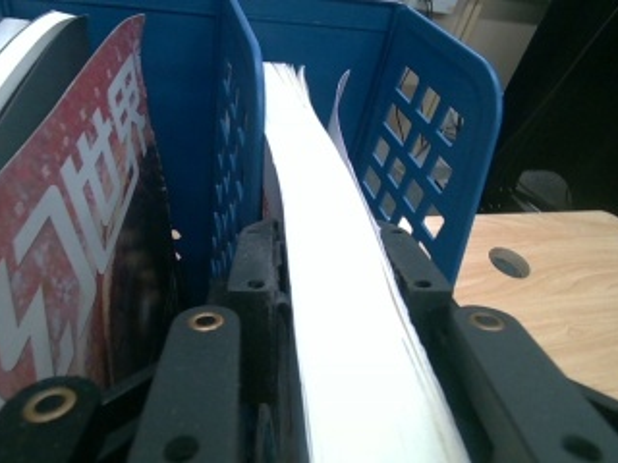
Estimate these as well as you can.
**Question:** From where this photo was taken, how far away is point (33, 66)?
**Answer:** approximately 11.1 centimeters

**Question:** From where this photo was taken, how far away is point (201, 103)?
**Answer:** approximately 19.3 centimeters

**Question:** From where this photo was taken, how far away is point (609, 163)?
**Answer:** approximately 147.1 centimeters

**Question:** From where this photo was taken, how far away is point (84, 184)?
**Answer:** approximately 11.1 centimeters

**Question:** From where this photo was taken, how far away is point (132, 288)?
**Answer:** approximately 15.6 centimeters

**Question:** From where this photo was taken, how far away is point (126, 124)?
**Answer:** approximately 15.0 centimeters

